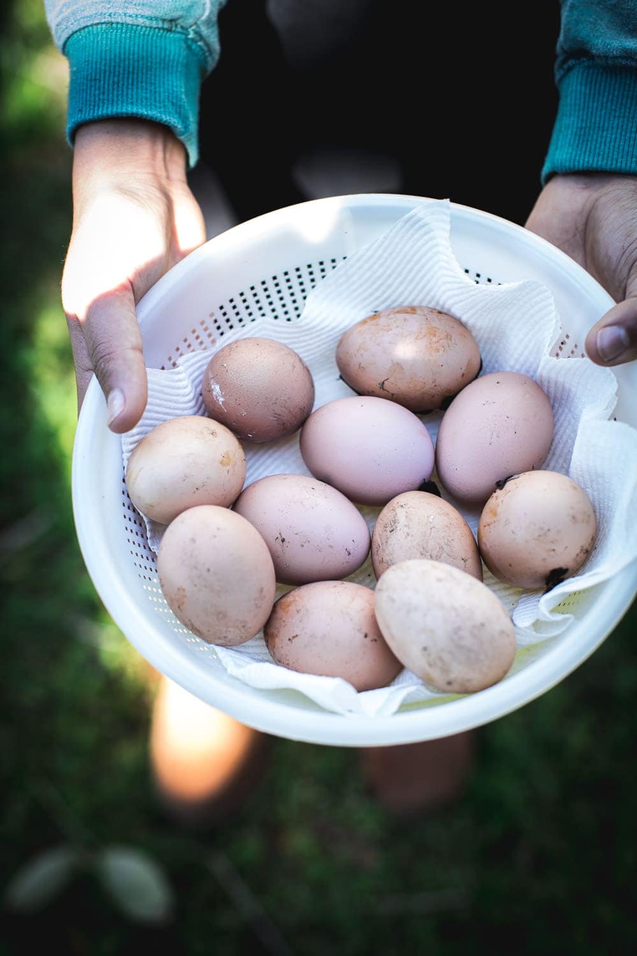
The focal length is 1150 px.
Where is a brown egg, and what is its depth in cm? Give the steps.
Position in the image: (217, 575)
Opposite edges: (191, 508), (243, 642)
Size in the image = √((243 - 191)² + (642 - 508)²) = 144 px
True size ≈ 5.8 cm
Distance = focal length · true size / size in the image = 1150 · 5.8 / 144 = 46.3 cm
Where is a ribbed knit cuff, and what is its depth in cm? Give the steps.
Position in the image: (135, 78)
Opposite edges: (65, 53), (197, 95)
Size in the image = √((197 - 65)² + (95 - 53)²) = 139 px
True size ≈ 6.4 cm
Distance = focal length · true size / size in the image = 1150 · 6.4 / 139 = 52.9 cm
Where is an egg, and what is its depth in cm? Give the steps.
Position in the image: (444, 625)
Opposite edges: (384, 573), (503, 676)
Size in the image = √((503 - 384)² + (676 - 573)²) = 157 px
True size ≈ 6.1 cm
Distance = focal length · true size / size in the image = 1150 · 6.1 / 157 = 44.7 cm
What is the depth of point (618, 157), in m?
0.53
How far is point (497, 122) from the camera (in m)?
0.57
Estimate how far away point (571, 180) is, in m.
0.54
